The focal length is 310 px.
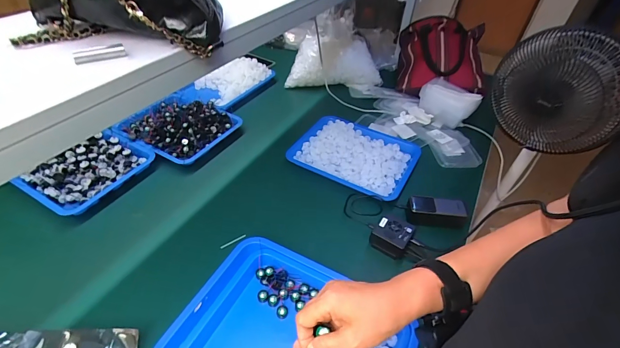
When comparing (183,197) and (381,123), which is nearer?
(183,197)

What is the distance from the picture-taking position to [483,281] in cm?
33.0

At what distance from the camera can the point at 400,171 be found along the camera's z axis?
0.859 metres

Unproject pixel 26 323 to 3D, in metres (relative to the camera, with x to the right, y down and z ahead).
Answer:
(-0.615, 0.324, 0.668)

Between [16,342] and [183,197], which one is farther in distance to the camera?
[183,197]

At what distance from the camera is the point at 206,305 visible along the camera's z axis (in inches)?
22.59

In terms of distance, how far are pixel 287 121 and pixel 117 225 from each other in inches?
22.75

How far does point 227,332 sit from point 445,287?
1.318ft

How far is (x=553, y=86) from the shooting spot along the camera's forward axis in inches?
28.51

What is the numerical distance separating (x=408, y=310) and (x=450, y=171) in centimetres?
66.0

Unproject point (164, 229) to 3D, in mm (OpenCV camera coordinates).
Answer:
(-386, 147, 816)

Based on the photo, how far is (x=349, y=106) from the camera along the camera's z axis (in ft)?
3.344

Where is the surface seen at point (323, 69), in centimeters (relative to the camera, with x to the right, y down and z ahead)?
(4.4, -35.1, 103.2)

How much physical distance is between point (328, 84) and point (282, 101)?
0.185 metres

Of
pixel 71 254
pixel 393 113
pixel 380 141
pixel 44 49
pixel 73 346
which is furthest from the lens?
pixel 393 113

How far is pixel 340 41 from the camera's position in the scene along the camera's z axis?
3.393 ft

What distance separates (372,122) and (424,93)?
18.3 cm

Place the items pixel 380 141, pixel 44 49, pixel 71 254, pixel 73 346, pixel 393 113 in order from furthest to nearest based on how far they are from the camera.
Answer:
pixel 393 113 > pixel 380 141 > pixel 71 254 > pixel 73 346 > pixel 44 49

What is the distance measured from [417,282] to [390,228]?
35.5 cm

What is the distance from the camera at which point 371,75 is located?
109.6 cm

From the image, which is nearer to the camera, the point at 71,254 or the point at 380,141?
the point at 71,254

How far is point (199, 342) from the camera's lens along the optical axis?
526 millimetres

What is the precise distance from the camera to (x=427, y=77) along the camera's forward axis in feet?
3.461
